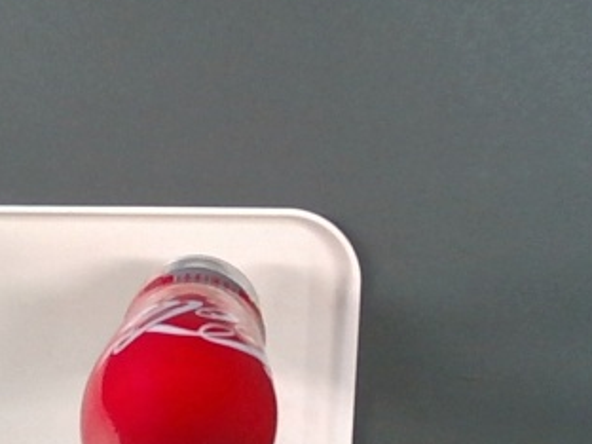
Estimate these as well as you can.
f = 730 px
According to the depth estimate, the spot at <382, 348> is 36.4 cm from the camera.
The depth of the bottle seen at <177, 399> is 16.2 cm.
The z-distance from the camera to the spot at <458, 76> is 34.8 cm.
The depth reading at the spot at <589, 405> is 37.7 cm.
